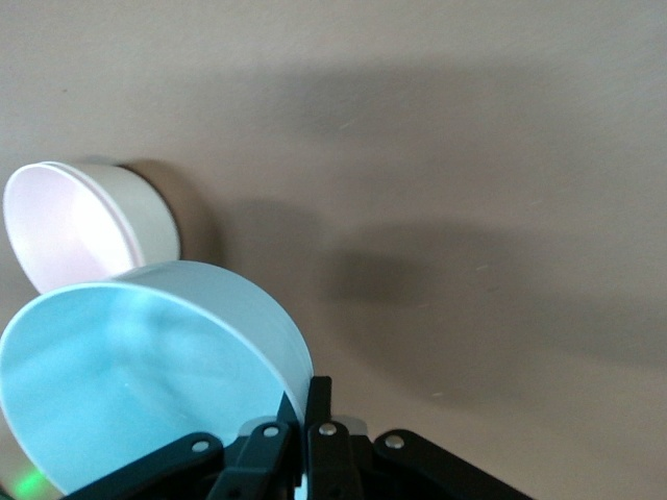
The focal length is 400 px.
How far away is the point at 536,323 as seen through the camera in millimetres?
210

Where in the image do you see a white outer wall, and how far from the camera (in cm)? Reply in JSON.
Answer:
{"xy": [146, 224], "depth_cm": 25.5}

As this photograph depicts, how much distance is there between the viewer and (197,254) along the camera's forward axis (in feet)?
0.940

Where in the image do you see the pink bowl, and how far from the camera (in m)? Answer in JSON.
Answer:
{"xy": [63, 224], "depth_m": 0.299}

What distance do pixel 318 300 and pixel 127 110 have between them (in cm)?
17.7

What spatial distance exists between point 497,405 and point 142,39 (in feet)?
1.001

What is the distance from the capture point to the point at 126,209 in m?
0.243

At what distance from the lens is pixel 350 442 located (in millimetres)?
113

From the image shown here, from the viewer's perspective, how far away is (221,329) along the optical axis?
165 mm

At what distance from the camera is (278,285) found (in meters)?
0.270

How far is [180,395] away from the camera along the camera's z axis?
0.575 feet

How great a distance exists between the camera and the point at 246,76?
223mm

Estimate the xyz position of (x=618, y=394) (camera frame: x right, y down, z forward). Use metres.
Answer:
(0.146, 0.074, 0.207)

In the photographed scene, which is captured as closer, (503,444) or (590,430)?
(590,430)

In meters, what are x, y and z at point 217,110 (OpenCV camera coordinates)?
(-0.071, -0.084, 0.238)

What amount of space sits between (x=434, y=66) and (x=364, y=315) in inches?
5.64

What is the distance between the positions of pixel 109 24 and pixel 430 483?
0.294m

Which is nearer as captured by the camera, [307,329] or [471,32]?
[471,32]

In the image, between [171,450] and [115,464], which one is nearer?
[171,450]
